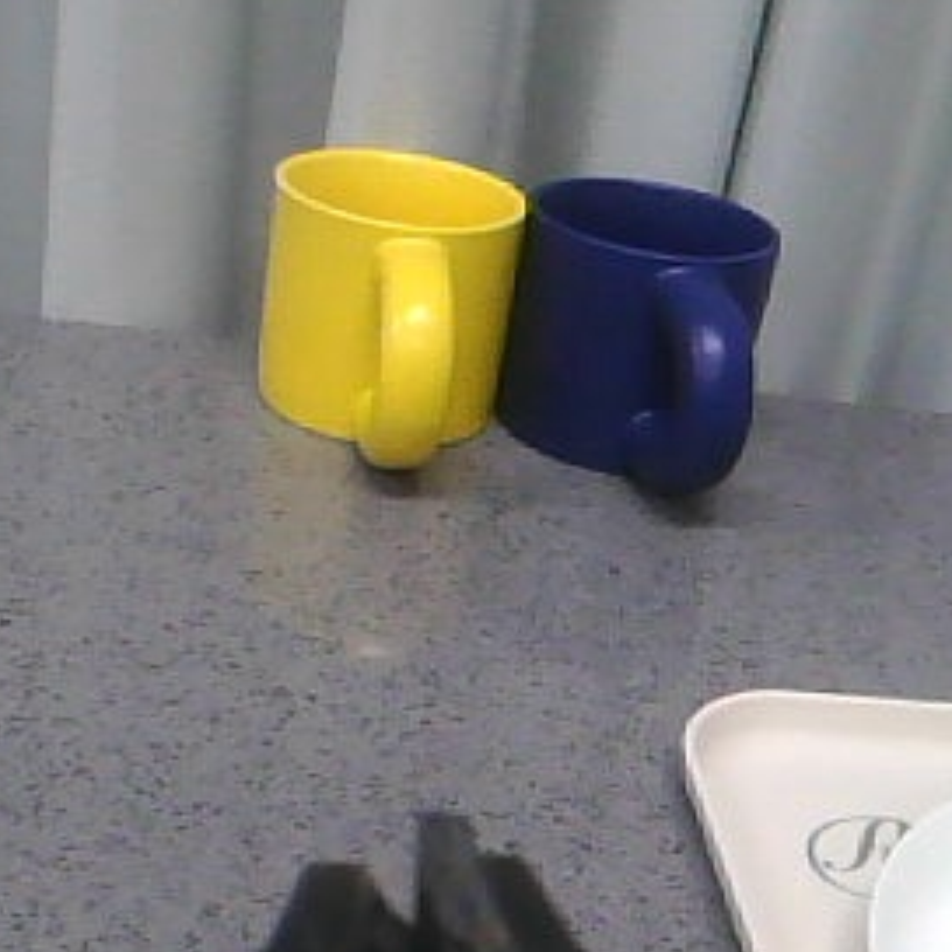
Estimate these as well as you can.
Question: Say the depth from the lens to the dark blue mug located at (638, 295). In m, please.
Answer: 0.568 m.

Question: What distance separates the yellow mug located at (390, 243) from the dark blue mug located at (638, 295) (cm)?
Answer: Roughly 8.4 cm in a straight line.

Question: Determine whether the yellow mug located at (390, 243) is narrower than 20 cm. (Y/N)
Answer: Y

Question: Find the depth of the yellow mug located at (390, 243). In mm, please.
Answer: It's about 559 mm away.

